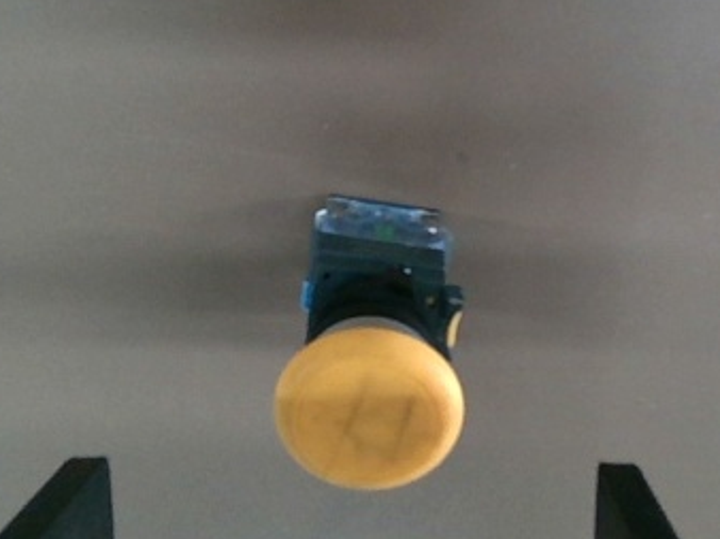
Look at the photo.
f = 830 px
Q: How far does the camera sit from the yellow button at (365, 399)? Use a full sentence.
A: Measured from the camera, the yellow button at (365, 399) is 16 centimeters away.
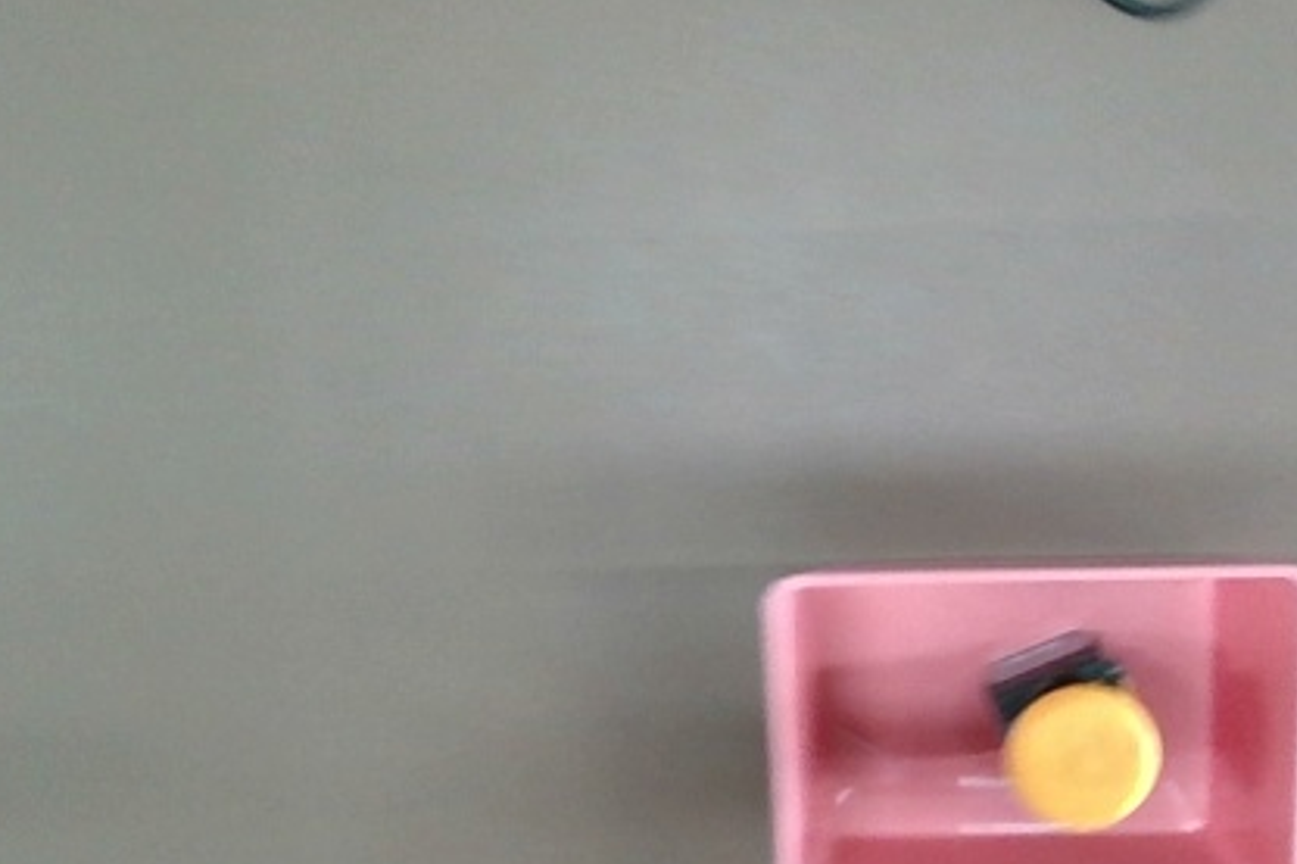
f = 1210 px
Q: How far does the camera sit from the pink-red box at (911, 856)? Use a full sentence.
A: Measured from the camera, the pink-red box at (911, 856) is 39 centimeters away.
